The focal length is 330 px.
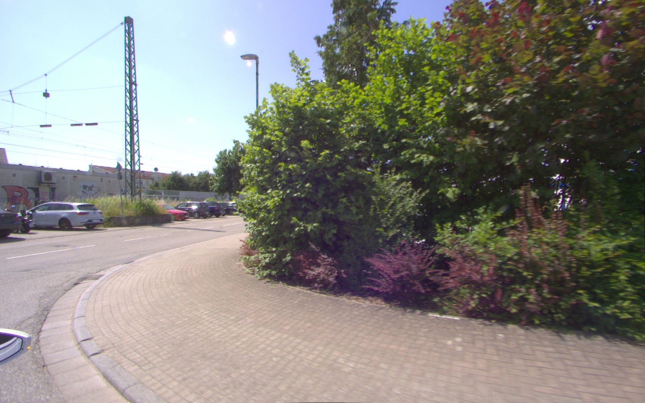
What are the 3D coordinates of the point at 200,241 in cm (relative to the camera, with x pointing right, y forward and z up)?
(-514, 1389, -137)

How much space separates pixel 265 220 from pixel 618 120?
5634 mm

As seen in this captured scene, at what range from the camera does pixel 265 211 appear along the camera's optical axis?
6456mm

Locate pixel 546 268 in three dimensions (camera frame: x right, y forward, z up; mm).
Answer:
(2422, 3572, -638)

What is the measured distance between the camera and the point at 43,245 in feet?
38.3

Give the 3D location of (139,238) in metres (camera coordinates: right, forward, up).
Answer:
(-7.88, 14.19, -1.28)

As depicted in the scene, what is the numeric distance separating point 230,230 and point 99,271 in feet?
35.8

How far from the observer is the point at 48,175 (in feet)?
70.1

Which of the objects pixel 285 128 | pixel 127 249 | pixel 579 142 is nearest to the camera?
pixel 579 142

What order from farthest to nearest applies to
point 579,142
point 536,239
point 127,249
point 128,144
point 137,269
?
point 128,144 → point 127,249 → point 137,269 → point 579,142 → point 536,239

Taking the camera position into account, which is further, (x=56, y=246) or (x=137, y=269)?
(x=56, y=246)

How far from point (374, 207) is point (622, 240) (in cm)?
302

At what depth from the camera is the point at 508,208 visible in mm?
5161

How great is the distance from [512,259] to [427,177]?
2.45 m

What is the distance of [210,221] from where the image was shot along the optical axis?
87.6ft

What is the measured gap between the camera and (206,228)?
19535 millimetres

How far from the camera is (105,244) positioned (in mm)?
12298

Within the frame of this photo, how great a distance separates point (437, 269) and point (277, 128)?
4647mm

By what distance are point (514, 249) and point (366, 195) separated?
8.24ft

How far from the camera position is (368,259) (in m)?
4.87

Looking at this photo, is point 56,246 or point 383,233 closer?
point 383,233

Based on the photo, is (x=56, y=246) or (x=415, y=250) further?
(x=56, y=246)

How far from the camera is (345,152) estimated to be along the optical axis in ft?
18.7
